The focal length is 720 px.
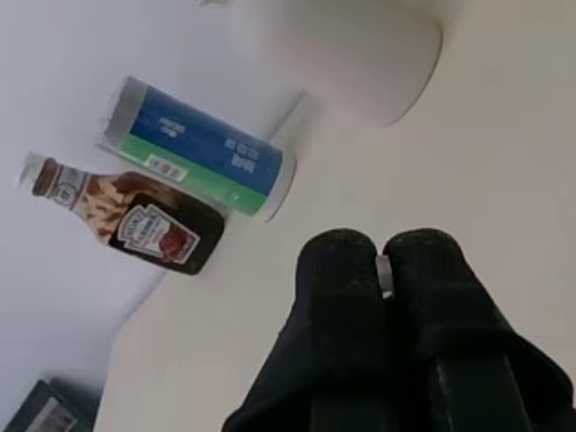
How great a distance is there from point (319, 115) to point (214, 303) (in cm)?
18.6

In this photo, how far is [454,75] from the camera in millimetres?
402

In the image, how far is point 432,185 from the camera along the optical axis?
0.375m

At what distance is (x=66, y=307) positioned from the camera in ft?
2.932

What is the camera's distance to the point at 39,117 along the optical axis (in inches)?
26.85

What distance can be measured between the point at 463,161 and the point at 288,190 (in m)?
0.226

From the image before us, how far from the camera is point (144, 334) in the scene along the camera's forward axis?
31.36 inches

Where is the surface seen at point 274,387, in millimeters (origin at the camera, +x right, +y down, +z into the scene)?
(-1, 16, 69)

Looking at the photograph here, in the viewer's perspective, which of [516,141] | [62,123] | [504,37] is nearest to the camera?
[516,141]

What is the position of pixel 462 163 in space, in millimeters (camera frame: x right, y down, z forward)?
(88, -27, 359)

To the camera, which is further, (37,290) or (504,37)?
(37,290)

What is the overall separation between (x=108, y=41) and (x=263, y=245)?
0.224 metres

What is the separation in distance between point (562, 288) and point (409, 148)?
0.563ft

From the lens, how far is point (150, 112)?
53.3 centimetres

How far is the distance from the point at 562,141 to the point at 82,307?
71.5 centimetres

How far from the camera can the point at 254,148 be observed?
0.559m

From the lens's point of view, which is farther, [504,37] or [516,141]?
[504,37]

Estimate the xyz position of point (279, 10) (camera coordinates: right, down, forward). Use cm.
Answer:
(-0.4, -11.5, 40.0)

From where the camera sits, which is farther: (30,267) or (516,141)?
(30,267)

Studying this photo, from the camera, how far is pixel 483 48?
384 mm

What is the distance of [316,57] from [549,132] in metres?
0.155

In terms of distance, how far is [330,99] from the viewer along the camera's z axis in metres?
0.441

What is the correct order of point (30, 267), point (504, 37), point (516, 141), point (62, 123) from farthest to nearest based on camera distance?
point (30, 267)
point (62, 123)
point (504, 37)
point (516, 141)
